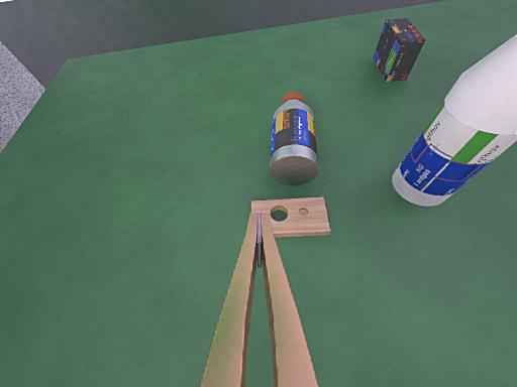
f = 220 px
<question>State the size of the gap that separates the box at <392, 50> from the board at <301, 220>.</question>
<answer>10 inches</answer>
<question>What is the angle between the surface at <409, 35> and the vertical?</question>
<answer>89 deg</answer>
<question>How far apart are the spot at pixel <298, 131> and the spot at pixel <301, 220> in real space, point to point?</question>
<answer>4 inches</answer>
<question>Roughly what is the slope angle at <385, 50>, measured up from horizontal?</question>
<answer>90 deg</answer>
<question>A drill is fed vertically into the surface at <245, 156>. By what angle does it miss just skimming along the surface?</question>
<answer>90 deg</answer>
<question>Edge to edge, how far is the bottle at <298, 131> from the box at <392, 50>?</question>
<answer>6 inches</answer>
